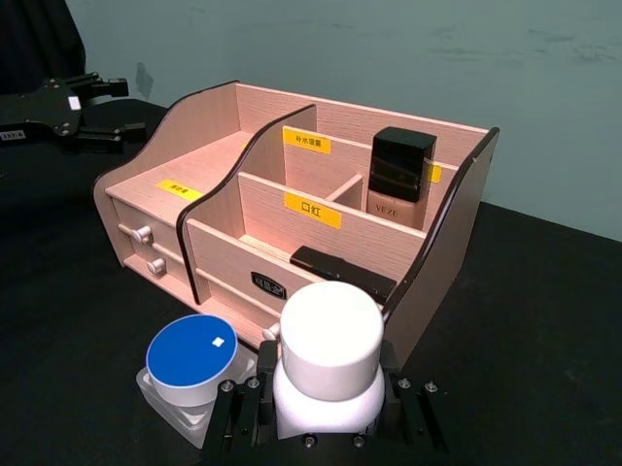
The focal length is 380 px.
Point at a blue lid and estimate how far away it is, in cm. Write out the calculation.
Position in the image: (195, 347)
Edges: (148, 350), (235, 350)
Span in pixels = 235 − 148 = 87 px
Actual span ≈ 5.3 cm
Distance = focal length × actual span ÷ span in pixels = 380 × 5.3 ÷ 87 = 23.1 cm
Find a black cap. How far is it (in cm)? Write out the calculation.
Position in the image: (400, 150)
Edges: (392, 196), (407, 129)
Span in pixels = √((407 − 392)² + (196 − 129)²) = 69 px
Actual span ≈ 4.7 cm
Distance = focal length × actual span ÷ span in pixels = 380 × 4.7 ÷ 69 = 25.9 cm
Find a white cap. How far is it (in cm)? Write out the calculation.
Position in the image: (331, 320)
Edges: (331, 282), (331, 400)
Span in pixels = 400 − 282 = 118 px
Actual span ≈ 3.9 cm
Distance = focal length × actual span ÷ span in pixels = 380 × 3.9 ÷ 118 = 12.6 cm
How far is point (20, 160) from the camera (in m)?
0.594
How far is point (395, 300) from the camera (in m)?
0.200
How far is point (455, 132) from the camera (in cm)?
30.1
